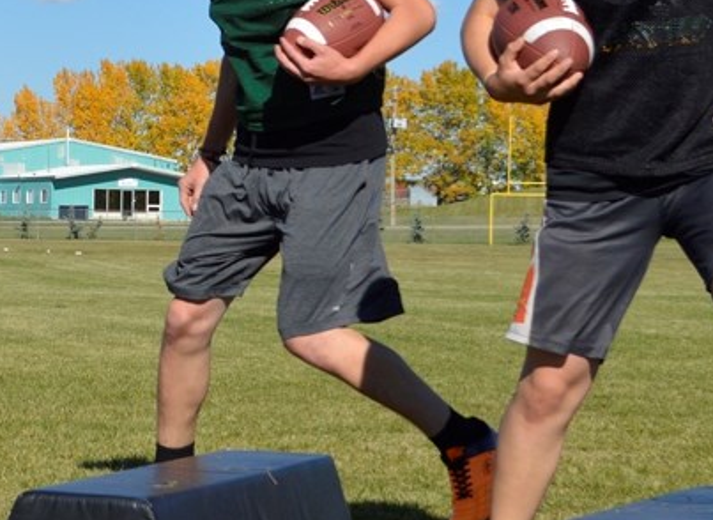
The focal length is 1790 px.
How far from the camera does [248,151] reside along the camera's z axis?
5789mm

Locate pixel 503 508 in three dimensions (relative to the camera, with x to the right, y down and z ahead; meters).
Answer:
(0.38, 0.65, 4.75)

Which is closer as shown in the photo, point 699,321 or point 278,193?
point 278,193

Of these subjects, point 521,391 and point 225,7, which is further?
point 225,7

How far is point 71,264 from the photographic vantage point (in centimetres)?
3434

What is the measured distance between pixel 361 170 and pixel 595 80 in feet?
4.02

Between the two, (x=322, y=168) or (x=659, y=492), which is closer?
(x=322, y=168)

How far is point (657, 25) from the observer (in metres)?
4.62

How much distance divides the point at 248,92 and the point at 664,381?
678 centimetres

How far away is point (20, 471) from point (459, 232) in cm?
5348

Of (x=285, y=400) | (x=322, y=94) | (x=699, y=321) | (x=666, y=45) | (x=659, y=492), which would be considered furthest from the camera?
(x=699, y=321)

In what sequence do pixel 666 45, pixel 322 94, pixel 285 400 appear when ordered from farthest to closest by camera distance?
pixel 285 400
pixel 322 94
pixel 666 45

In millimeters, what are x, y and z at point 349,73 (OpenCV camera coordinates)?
(-20, -543, 5200)

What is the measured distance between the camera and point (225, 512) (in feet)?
15.8

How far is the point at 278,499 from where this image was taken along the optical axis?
513 cm

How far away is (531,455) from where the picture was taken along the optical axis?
472 centimetres

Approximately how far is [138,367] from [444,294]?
477 inches

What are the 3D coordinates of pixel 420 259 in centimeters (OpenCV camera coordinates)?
(144, -2, 4070)

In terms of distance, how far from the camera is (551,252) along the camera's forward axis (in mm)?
4684

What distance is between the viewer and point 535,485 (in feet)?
15.5

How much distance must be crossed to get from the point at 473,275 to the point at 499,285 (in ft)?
13.3

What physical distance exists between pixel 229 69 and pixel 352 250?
81 centimetres

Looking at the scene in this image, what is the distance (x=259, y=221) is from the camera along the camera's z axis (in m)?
5.77
